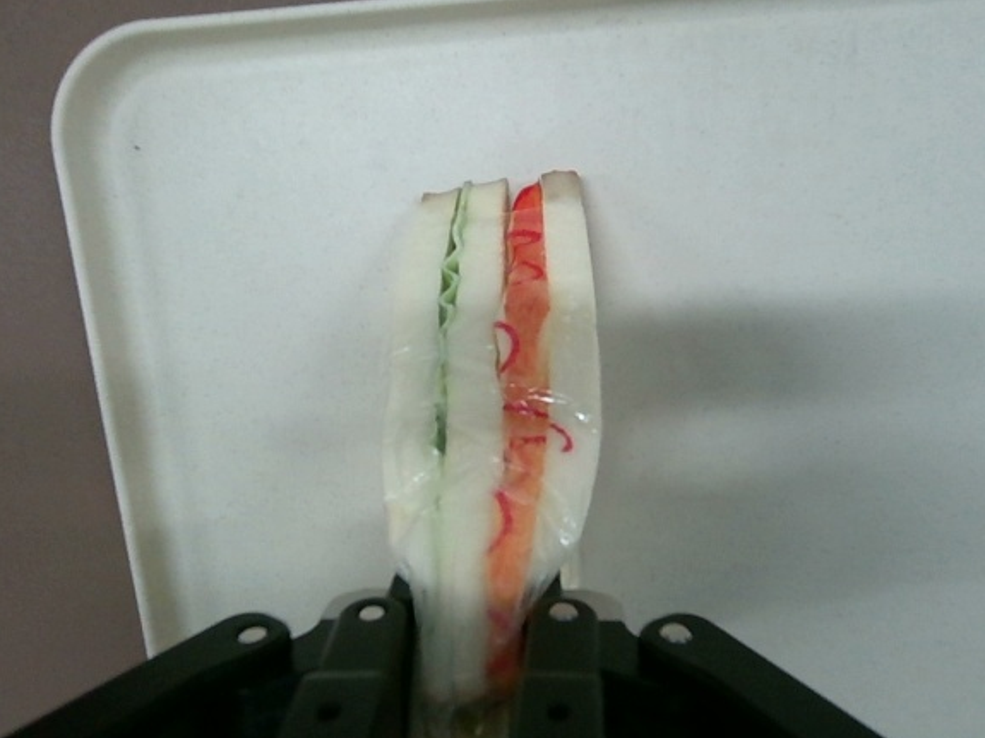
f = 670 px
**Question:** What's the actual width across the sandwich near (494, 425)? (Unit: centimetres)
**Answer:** About 4.6cm.

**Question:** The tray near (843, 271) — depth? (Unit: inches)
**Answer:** About 7.8in.

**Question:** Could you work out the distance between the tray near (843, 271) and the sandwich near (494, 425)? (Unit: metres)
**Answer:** About 0.123m.

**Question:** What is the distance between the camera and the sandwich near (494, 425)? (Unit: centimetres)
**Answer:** About 14.1cm.

